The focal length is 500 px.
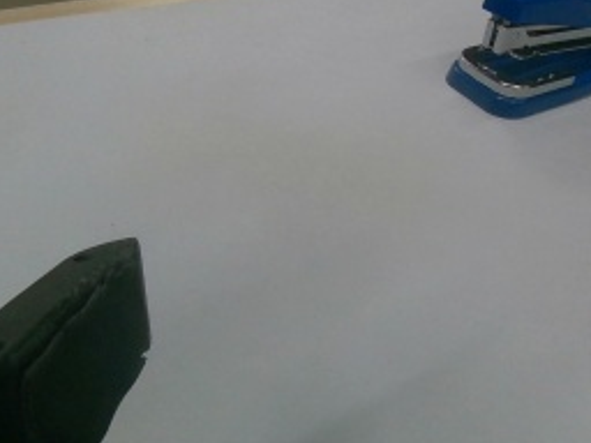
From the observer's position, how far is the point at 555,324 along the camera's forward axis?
0.556 feet

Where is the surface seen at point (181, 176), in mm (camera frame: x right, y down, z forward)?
(-51, -20, 231)

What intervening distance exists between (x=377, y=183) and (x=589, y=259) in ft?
0.303

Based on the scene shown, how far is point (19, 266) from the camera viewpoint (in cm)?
19.3

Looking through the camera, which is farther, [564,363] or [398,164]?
[398,164]

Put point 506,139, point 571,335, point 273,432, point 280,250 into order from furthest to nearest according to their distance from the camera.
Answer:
point 506,139 > point 280,250 > point 571,335 > point 273,432

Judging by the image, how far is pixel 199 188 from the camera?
0.224 m

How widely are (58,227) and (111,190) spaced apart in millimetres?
28

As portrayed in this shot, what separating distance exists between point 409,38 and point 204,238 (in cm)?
22.0

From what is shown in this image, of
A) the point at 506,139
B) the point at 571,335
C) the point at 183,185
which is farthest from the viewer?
the point at 506,139

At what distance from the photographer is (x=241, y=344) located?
0.166 m

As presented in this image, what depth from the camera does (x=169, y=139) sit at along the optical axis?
0.252 m

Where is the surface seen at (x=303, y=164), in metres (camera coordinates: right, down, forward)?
(0.004, -0.027, 0.237)

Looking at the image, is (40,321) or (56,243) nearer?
(40,321)

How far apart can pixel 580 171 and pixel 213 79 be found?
7.98 inches

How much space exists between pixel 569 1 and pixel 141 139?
22.9cm

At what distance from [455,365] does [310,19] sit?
0.918 feet

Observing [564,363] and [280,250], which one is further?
[280,250]

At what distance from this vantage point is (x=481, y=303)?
0.177m

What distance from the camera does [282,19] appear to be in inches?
14.12

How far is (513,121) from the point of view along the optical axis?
0.862ft

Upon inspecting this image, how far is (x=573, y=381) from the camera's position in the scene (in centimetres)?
15.4

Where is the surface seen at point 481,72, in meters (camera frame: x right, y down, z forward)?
(0.102, -0.082, 0.269)
